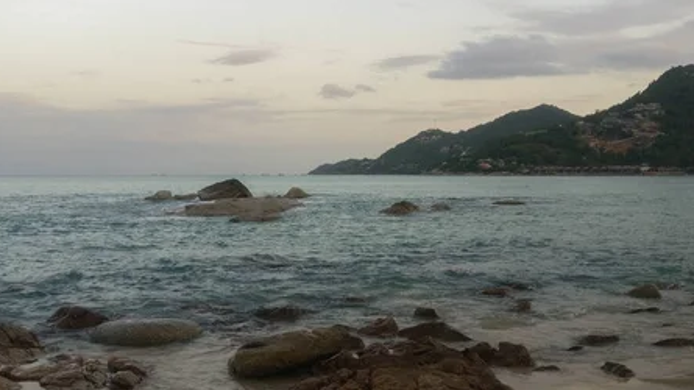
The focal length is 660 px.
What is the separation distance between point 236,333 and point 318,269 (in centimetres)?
981

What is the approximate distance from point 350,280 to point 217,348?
8.99m

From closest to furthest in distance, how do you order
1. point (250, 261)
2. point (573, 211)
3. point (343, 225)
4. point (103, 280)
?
1. point (103, 280)
2. point (250, 261)
3. point (343, 225)
4. point (573, 211)

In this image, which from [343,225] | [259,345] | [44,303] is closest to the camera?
[259,345]

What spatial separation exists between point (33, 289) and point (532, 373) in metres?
15.0

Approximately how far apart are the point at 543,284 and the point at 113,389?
47.3 ft

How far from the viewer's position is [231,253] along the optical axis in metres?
28.2

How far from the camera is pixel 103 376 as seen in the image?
10672mm

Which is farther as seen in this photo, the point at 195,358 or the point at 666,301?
the point at 666,301

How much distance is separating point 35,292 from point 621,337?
15.7 meters

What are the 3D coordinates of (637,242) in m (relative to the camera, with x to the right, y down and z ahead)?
(13.96, 2.30, 31.78)

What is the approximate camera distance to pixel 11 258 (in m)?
26.1

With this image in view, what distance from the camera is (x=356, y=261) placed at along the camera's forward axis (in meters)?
25.7

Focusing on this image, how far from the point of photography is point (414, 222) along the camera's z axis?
44.9 meters

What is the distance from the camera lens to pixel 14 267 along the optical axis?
23.8 meters

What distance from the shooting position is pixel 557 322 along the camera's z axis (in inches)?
609

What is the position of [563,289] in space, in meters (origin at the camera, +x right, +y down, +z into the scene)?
(6.55, 2.86, 19.89)

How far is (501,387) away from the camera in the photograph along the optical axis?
952 cm

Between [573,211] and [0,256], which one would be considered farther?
[573,211]

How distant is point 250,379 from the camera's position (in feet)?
35.5

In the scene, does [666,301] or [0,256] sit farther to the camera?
[0,256]

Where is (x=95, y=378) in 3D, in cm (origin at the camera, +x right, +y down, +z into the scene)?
(-406, 296, 1050)

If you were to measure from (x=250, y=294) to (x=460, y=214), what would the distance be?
117ft
